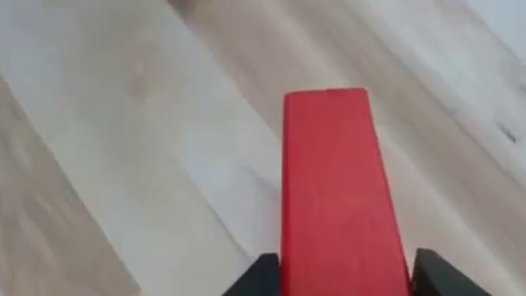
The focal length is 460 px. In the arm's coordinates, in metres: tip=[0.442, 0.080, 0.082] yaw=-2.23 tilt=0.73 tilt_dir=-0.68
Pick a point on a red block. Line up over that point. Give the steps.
Red block: at (345, 279)
Going straight down, the gripper lands at: (328, 276)
Error right in the picture ~ 0.002 m
Error up in the picture ~ -0.003 m
Picture right, in the arm's axes = (cos(yaw), sin(yaw)) = (cos(-2.23), sin(-2.23)) = (-0.612, -0.790)
Picture up, in the arm's axes = (-sin(yaw), cos(yaw)) = (0.790, -0.612)
Move = error right * picture right + error up * picture up = 0.002 * (-0.612, -0.790) + (-0.003) * (0.790, -0.612) = (-0.004, 0.000) m
Goal = tip + move = (0.442, 0.080) + (-0.004, 0.000) = (0.438, 0.080) m
Length of the move = sqrt((-0.004)**2 + 0.000**2) = 0.004 m
Already lined up (within 0.02 m)? 0.004 < 0.02, so yes
